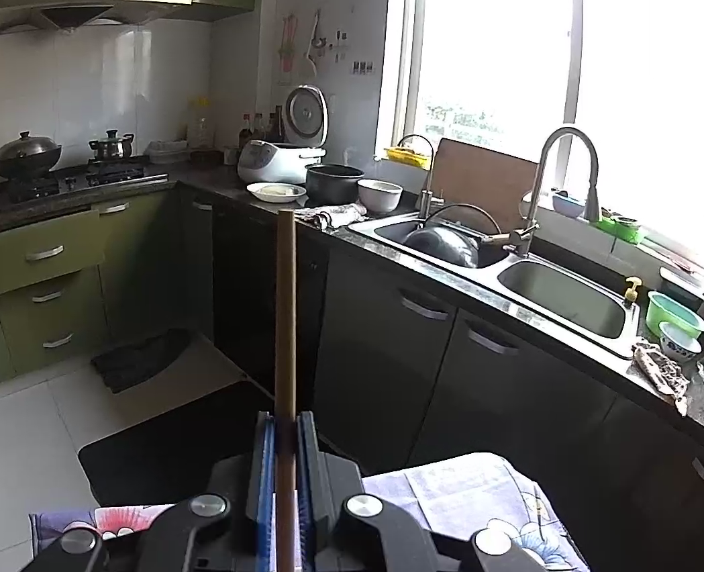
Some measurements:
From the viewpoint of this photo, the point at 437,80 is 1.51 meters away.
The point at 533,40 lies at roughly 1.20 meters from the camera.
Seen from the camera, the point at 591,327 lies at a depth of 1.05 meters.
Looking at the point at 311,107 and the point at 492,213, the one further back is the point at 311,107.
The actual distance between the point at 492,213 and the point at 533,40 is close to 0.69 meters.
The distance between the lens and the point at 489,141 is 1.45 meters.
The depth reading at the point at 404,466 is 1.14 meters.
